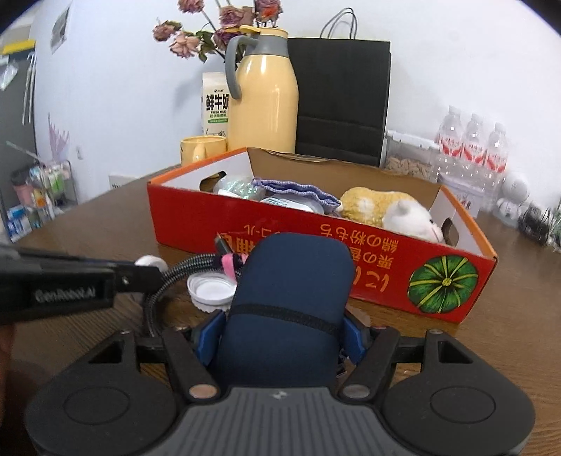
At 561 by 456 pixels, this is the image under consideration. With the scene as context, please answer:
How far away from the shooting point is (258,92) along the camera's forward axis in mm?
402

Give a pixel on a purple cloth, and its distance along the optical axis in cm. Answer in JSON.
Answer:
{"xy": [299, 190], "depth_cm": 27.6}

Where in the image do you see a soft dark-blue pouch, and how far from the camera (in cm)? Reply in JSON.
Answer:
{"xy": [291, 298], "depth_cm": 11.6}

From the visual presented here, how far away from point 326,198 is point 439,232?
12.7 cm

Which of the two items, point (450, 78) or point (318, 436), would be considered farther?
point (450, 78)

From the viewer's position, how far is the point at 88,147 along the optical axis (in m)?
1.09

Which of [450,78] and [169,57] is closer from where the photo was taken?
[450,78]

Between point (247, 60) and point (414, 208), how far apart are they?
398 mm

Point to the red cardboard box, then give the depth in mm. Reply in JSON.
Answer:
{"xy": [383, 272], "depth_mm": 191}

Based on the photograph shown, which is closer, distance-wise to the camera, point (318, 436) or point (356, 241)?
point (318, 436)

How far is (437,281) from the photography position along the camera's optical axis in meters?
0.18

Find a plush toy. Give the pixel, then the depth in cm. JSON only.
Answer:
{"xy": [389, 210], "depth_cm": 24.9}

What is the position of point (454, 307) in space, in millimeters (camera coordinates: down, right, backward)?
(46, 146, -182)

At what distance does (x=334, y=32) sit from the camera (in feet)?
1.55

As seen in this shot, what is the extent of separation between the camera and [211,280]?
19.6 centimetres

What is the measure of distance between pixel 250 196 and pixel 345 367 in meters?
0.22

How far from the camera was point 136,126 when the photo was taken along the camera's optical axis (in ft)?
2.88

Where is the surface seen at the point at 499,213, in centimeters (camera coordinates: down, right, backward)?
(-9.8, 53.6, -46.8)

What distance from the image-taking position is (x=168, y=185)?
0.26 m

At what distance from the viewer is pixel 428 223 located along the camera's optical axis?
0.749ft

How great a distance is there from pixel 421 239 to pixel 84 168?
171.4 centimetres
